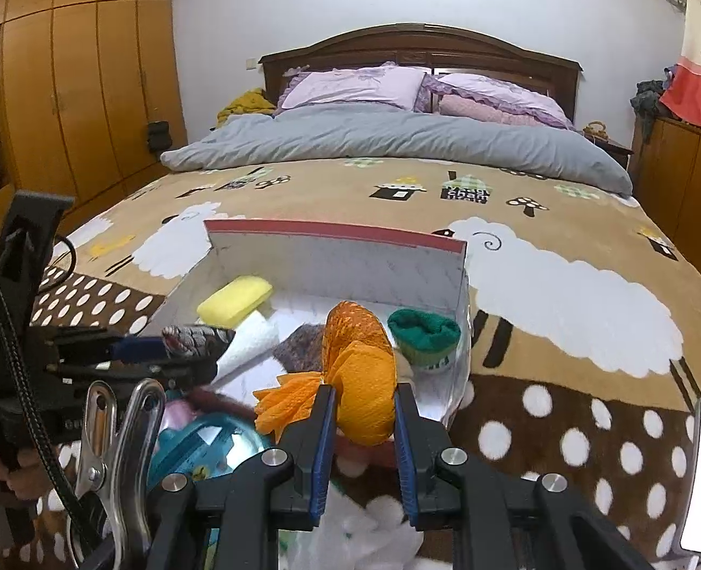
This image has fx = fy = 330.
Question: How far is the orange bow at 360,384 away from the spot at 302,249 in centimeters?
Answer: Going straight from the orange bow at 360,384 to the spot at 302,249 covers 22.8 centimeters.

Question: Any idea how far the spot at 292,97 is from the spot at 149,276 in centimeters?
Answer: The 3D distance between the spot at 292,97 and the spot at 149,276 comes to 143.0 centimeters.

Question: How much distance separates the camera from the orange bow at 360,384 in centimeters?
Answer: The image puts the orange bow at 360,384 at a depth of 10.9 centimeters.

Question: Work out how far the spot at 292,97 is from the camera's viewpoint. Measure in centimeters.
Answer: The camera sees the spot at 292,97 at a depth of 150.4 centimeters.

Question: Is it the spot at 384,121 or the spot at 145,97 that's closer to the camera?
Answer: Of the spot at 145,97 and the spot at 384,121, the one nearer the lens is the spot at 384,121.

